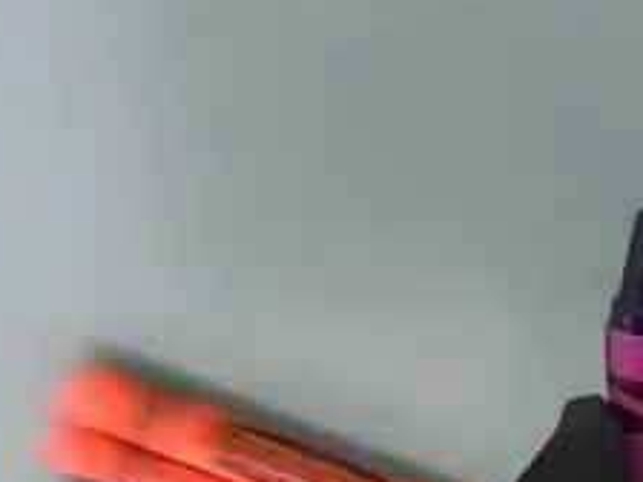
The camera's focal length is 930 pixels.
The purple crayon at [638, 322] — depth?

About 9.2 cm

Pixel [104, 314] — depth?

About 13.9 cm

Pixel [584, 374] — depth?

About 12.5 cm

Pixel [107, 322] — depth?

About 13.9 cm

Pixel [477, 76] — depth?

About 11.4 cm

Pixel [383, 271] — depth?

About 12.6 cm

